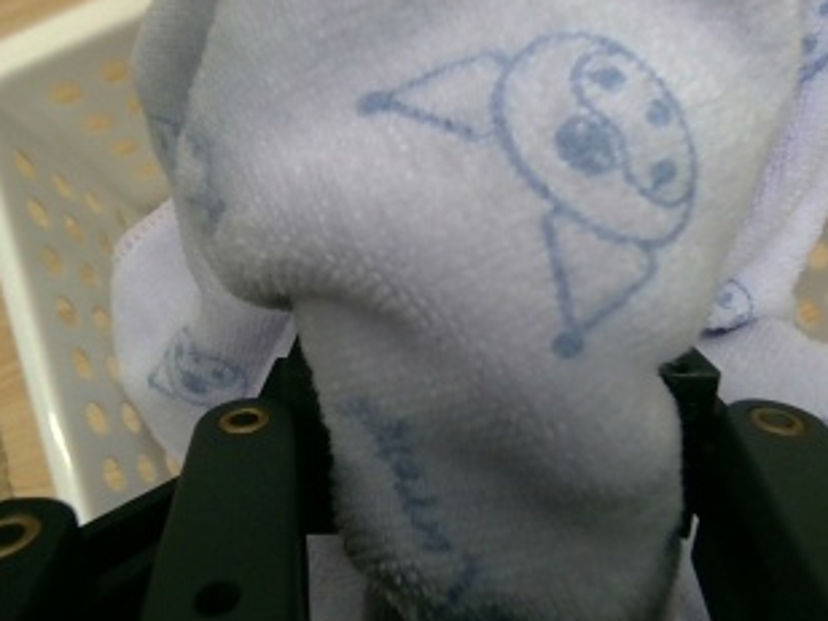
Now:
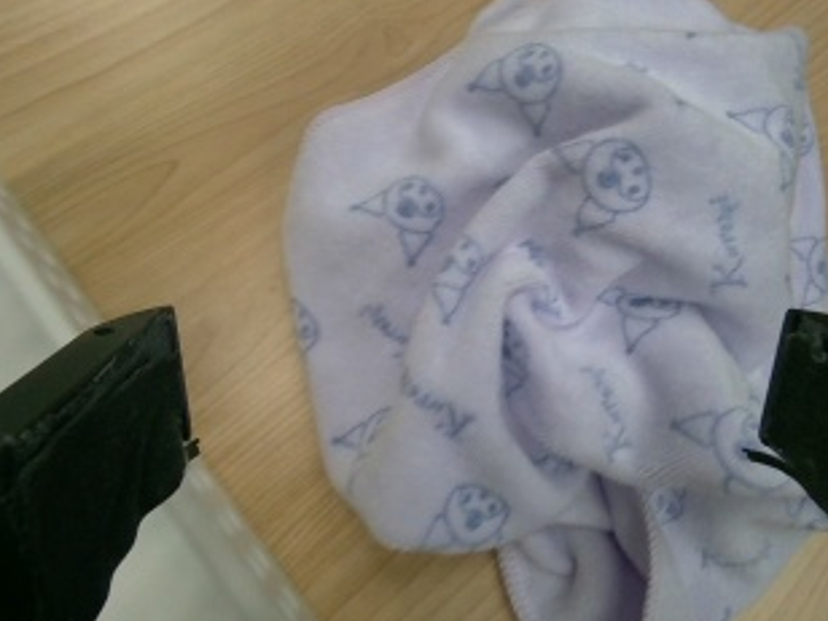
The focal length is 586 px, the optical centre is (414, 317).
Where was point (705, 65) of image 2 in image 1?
out of view
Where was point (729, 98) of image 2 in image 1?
out of view
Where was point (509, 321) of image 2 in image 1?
out of view
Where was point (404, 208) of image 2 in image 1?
out of view
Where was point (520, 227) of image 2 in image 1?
out of view
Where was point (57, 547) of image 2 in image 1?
on the gripper
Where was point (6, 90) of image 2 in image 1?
out of view
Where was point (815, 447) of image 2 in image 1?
on the gripper
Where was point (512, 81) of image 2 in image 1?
out of view
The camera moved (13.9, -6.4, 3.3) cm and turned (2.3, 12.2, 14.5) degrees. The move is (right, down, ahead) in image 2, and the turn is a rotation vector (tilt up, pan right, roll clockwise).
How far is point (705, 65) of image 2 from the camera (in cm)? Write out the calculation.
Same point in image 1: out of view, so can't triangulate
Depth: about 17.0 cm
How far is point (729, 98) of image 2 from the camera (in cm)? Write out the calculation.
Same point in image 1: out of view, so can't triangulate
Depth: about 17.0 cm
